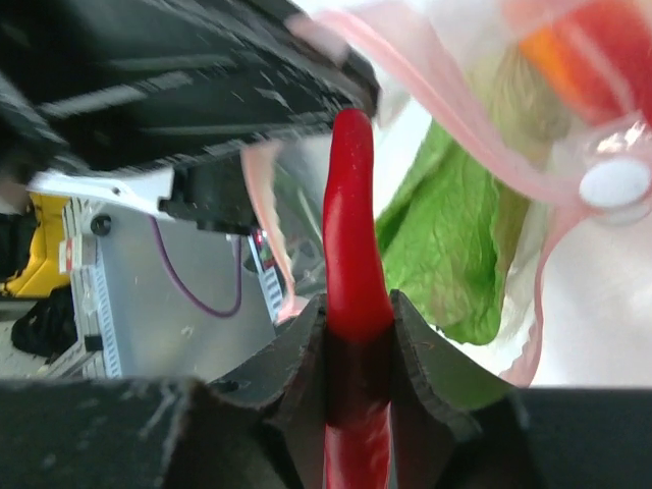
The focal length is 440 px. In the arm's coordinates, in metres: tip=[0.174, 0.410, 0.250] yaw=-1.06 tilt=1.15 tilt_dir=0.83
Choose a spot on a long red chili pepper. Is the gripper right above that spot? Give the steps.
Long red chili pepper: pixel (351, 234)
Going straight down, the gripper lands at: (528, 306)
Error right in the image ≈ 0.025 m, ignoring height (the point only appears left of the landing spot because of the viewpoint)
Error up in the image ≈ 0.012 m
Image right, in the arm's axes = (cos(yaw), sin(yaw)) = (cos(-1.06), sin(-1.06)) = (0.489, -0.872)
Image up, in the arm's axes = (-sin(yaw), cos(yaw)) = (0.872, 0.489)
Move = error right * image right + error up * image up = 0.025 * (0.489, -0.872) + 0.012 * (0.872, 0.489) = (0.023, -0.016) m
Target = tip + move = (0.174, 0.410) + (0.023, -0.016) = (0.197, 0.394) m
Distance to move = sqrt(0.023^2 + (-0.016)^2) = 0.028 m
Lined up (within 0.02 m)? 0.028 >= 0.02, so no
